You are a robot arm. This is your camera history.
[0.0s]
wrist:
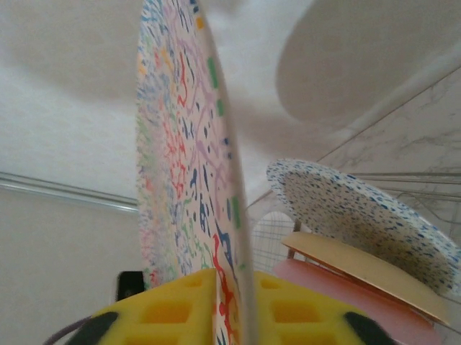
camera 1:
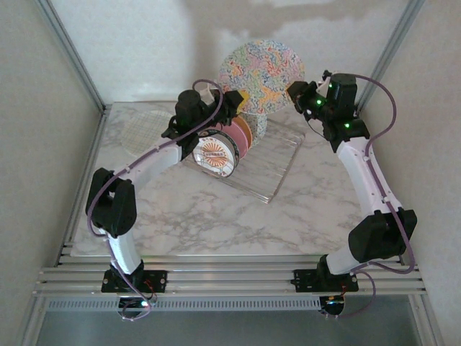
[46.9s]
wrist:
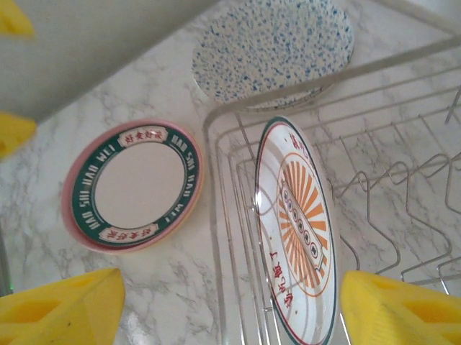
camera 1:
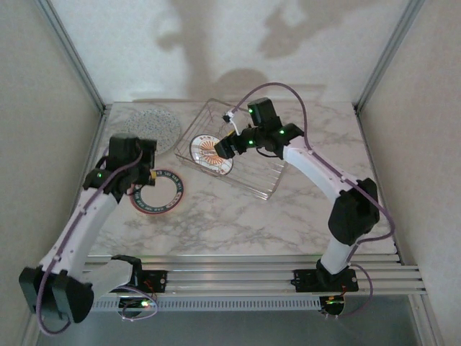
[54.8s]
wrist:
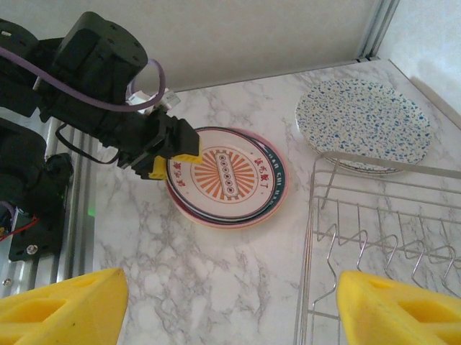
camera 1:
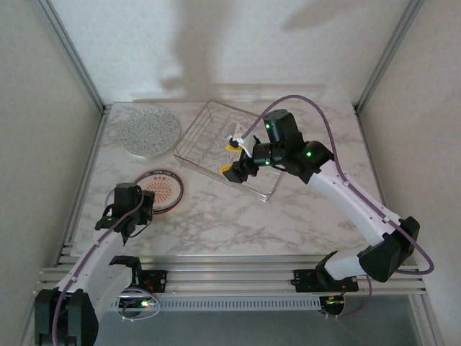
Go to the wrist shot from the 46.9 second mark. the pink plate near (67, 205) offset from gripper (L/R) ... Left: 222 millimetres
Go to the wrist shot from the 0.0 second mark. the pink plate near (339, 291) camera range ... 278 millimetres
